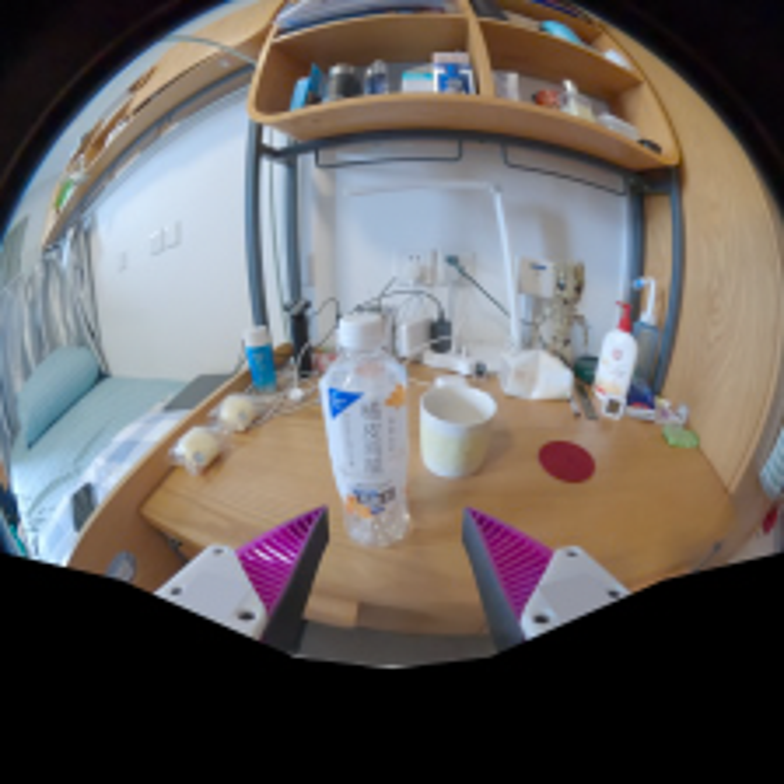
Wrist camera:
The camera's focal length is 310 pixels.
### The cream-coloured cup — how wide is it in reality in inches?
2.8

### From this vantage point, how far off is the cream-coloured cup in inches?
12.0

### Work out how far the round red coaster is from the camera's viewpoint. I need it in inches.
14.0

